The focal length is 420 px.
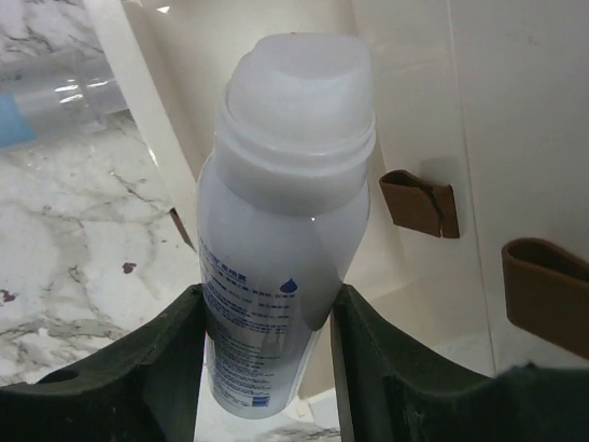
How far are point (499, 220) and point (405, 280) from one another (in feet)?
0.65

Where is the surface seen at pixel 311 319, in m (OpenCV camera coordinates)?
(0.005, 0.028, 0.119)

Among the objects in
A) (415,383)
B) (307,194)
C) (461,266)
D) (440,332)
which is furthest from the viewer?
(440,332)

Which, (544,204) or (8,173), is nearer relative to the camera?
(544,204)

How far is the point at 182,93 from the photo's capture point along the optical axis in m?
0.25

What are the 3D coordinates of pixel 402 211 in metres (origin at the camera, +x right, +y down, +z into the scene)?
(0.043, -0.004, 0.168)

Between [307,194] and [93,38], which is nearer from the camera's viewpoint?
[307,194]

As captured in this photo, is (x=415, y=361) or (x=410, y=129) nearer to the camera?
(x=415, y=361)

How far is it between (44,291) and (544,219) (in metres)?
0.29

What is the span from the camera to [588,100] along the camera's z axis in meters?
0.08

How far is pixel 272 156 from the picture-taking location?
0.08m

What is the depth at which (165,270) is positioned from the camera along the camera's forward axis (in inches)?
11.17

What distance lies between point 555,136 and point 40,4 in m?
0.25

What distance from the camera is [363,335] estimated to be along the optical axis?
0.10 meters

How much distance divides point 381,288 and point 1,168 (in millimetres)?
257

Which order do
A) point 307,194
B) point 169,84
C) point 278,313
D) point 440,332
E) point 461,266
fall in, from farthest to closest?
point 169,84 → point 440,332 → point 461,266 → point 278,313 → point 307,194

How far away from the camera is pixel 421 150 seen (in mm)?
153

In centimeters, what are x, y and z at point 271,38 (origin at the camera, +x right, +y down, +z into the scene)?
(-0.5, -3.7, 8.7)

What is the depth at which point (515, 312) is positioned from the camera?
103 millimetres

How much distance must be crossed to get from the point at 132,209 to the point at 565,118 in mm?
240

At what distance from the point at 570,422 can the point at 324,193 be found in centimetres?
6.1

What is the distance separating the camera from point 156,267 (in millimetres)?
282

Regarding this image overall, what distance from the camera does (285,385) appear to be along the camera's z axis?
0.15 m
